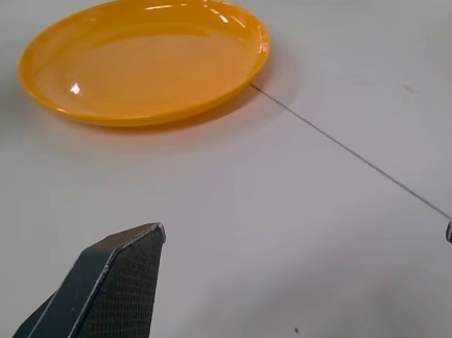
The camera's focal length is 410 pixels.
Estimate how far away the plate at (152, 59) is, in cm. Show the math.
Physical size ≈ 19.5 cm
Edges: (19, 73), (268, 48)
Apparent size = √((268 - 19)² + (73 - 48)²) = 250 px
Depth = focal length · physical size / apparent size = 410 · 19.5 / 250 = 32.0 cm
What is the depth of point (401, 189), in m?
0.249
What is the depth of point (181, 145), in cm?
28.0
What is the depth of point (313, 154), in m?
0.272
